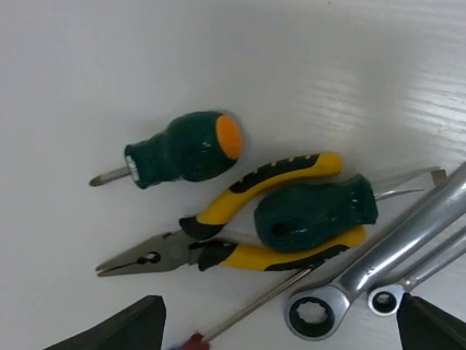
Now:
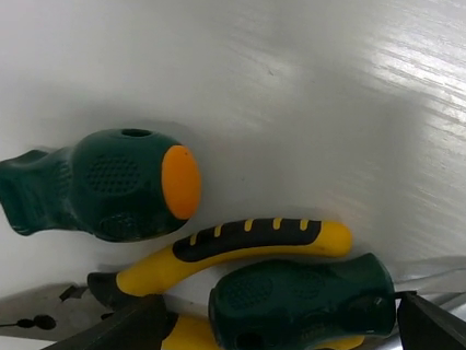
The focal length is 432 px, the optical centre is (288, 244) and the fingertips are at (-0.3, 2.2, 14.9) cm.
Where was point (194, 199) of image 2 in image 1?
[238, 146]
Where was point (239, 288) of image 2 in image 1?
[270, 199]
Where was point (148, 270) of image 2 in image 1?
[215, 207]
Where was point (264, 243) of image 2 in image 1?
[285, 170]
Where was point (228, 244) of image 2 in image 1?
[263, 176]
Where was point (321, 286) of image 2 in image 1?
[325, 195]
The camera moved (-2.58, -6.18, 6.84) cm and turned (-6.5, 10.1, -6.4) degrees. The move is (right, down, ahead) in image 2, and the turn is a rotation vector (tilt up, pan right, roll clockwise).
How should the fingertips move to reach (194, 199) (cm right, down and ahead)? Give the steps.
Same point in image 1: (238, 146)
Lens distortion: small
Without the rotation = (238, 146) rotated by (6.5, -10.1, 6.4) degrees = (170, 78)
Shift in y = 78 - 199 = -121 px
Pixels from centre = 78 - 244 = -166 px
Depth = (focal length * move down - pixels from centre * move ahead) / shift = (432 * (-6.18) - (-166) * 6.84) / (-121) = (-2669.76 - (-1135.44)) / (-121) = -1534.32 / (-121) = 12.7 cm
Right of the camera = (x - centre x) * depth / focal length = (194 - 288) * 12.7 / 432 = -2.8 cm
Down from the camera = (y - centre y) * depth / focal length = (199 - 244) * 12.7 / 432 = -1.3 cm
Offset = (right, down, depth) - fingertips = (-2.8, -1.3, 12.7) - (-0.3, 2.2, 14.9) = (-2.5, -3.5, -2.2) cm
If I closed now, would that point be between the fingertips? no
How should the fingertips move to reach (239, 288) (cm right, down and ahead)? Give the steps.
Same point in image 1: (270, 199)
Lens distortion: small
Without the rotation = (270, 199) rotated by (6.5, -10.1, 6.4) degrees = (200, 141)
Shift in y = 141 - 288 = -147 px
Pixels from centre = 141 - 244 = -103 px
Depth = (focal length * move down - pixels from centre * move ahead) / shift = (432 * (-6.18) - (-103) * 6.84) / (-147) = (-2669.76 - (-704.52)) / (-147) = -1965.24 / (-147) = 13.4 cm
Right of the camera = (x - centre x) * depth / focal length = (239 - 288) * 13.4 / 432 = -1.5 cm
Down from the camera = (y - centre y) * depth / focal length = (288 - 244) * 13.4 / 432 = 1.4 cm
Offset = (right, down, depth) - fingertips = (-1.5, 1.4, 13.4) - (-0.3, 2.2, 14.9) = (-1.2, -0.8, -1.5) cm
If I closed now, would that point be between the fingertips? maybe
